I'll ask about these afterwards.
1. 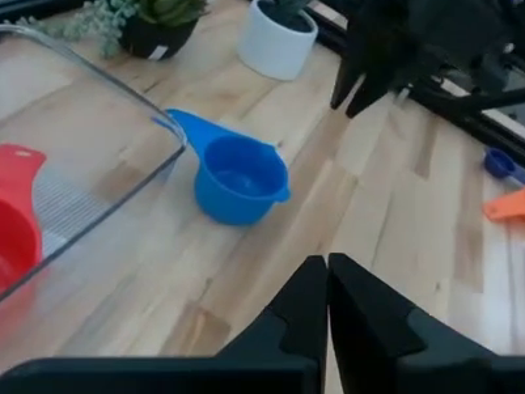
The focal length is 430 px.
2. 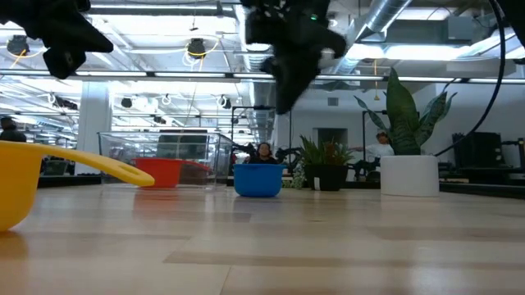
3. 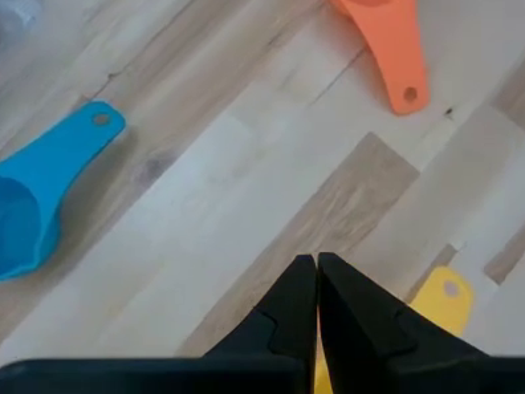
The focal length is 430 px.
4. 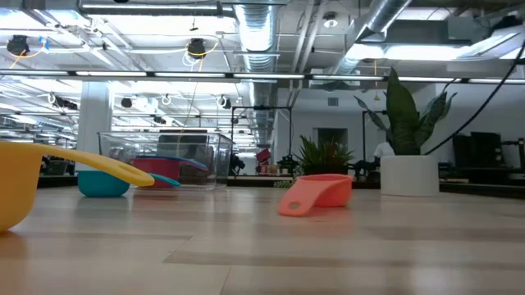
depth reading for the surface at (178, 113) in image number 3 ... 31 centimeters
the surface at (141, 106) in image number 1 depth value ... 45 centimeters
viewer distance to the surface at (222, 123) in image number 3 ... 30 centimeters
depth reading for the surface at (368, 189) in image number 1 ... 50 centimeters
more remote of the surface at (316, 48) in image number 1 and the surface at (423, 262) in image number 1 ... the surface at (316, 48) in image number 1
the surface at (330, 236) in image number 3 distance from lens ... 29 centimeters
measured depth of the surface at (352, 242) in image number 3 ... 29 centimeters
